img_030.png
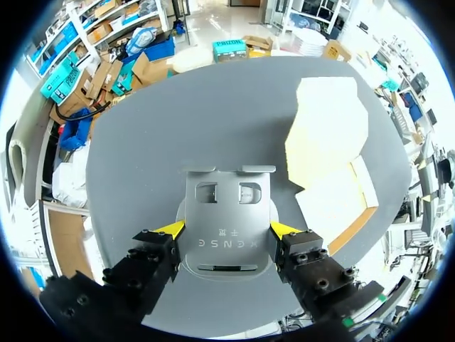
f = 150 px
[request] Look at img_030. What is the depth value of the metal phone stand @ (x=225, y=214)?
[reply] 0.100 m
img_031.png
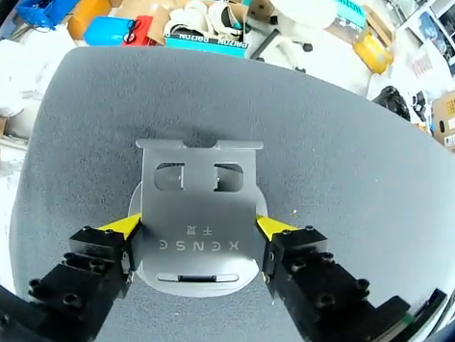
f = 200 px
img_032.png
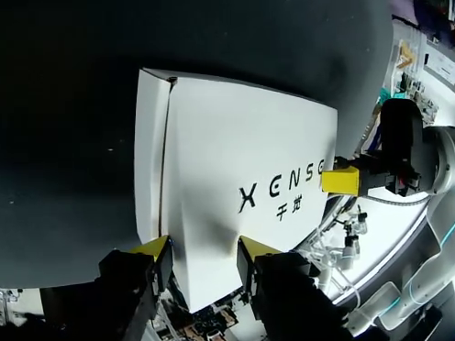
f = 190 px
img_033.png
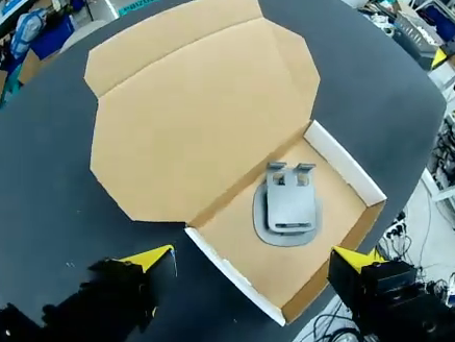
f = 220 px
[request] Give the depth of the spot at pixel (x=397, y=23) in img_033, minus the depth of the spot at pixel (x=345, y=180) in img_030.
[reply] 0.407 m
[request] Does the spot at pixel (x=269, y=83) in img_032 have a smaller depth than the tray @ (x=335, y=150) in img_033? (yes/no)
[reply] yes
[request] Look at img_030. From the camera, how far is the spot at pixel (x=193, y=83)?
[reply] 0.355 m
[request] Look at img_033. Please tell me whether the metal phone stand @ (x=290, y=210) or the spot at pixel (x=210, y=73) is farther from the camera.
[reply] the metal phone stand @ (x=290, y=210)
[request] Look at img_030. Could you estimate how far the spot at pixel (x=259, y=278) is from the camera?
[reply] 0.220 m
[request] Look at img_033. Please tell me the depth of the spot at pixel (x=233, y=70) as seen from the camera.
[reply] 0.195 m
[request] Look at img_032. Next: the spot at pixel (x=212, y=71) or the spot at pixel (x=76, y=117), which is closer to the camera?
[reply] the spot at pixel (x=76, y=117)
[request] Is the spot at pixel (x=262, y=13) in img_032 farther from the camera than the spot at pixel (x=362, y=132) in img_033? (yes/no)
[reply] no
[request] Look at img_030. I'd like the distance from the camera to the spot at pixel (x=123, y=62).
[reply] 1.111 m
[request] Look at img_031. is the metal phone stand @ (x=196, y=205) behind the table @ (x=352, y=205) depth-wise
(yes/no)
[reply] no
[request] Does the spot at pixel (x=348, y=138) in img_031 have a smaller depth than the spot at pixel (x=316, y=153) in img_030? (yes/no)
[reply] yes
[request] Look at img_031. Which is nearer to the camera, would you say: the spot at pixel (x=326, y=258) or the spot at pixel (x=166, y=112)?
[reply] the spot at pixel (x=326, y=258)
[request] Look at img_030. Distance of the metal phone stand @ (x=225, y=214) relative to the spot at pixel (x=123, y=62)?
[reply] 2.023 m
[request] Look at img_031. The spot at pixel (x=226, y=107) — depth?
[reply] 0.126 m
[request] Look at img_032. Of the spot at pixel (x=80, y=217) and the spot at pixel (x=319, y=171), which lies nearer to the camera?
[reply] the spot at pixel (x=80, y=217)
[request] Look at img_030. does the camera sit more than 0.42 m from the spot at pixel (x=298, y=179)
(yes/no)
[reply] no
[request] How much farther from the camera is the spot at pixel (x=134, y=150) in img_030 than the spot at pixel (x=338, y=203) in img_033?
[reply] 0.042 m
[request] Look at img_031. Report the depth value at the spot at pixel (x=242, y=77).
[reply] 0.129 m
